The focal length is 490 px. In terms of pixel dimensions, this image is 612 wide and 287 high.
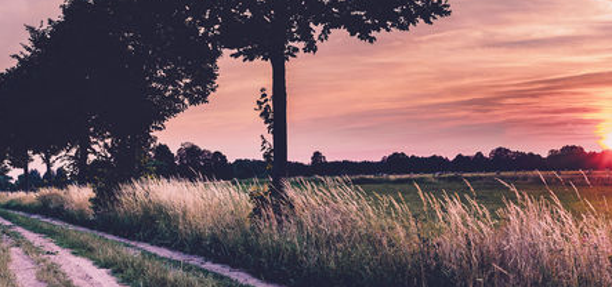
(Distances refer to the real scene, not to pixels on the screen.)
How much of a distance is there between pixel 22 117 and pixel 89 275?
36.3 meters

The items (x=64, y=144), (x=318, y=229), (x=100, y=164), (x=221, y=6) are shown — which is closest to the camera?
(x=318, y=229)

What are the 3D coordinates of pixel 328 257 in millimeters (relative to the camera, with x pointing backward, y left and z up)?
(-8797, -387, -2046)

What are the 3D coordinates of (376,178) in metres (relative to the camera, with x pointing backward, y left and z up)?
(-61.87, -8.70, -4.41)

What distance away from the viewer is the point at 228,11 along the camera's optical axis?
41.6 ft

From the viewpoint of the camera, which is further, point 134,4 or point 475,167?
point 475,167

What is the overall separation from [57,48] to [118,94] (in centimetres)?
776

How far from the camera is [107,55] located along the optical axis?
30.8 m

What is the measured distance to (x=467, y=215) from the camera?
25.4ft

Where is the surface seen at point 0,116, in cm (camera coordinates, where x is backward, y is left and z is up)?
(-4220, 2754, 244)

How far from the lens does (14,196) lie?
4274 cm

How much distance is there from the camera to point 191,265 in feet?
33.3

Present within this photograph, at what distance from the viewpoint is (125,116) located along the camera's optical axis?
27.5 metres

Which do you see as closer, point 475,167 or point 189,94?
point 189,94

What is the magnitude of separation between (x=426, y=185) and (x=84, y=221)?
4033 cm

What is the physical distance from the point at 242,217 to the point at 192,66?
457cm

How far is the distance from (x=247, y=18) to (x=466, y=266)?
863 cm

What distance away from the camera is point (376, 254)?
8369mm

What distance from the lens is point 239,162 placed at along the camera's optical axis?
59263 millimetres

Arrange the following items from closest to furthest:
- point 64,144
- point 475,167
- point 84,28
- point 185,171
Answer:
point 84,28, point 64,144, point 185,171, point 475,167

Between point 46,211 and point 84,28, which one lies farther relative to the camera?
point 84,28

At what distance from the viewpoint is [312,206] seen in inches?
431

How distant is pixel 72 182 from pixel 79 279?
24203mm
